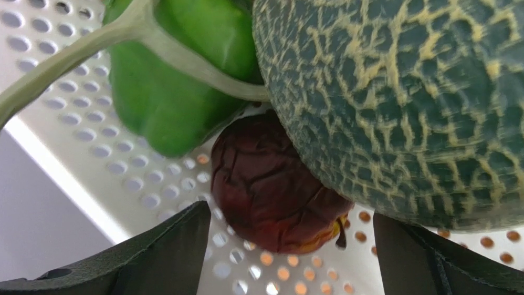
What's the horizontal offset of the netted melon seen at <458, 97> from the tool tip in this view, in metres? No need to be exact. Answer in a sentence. For the fingers to line up with the netted melon seen at <458, 97>, the hand should shift 0.03 meters to the right.
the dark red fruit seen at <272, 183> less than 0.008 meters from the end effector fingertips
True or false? False
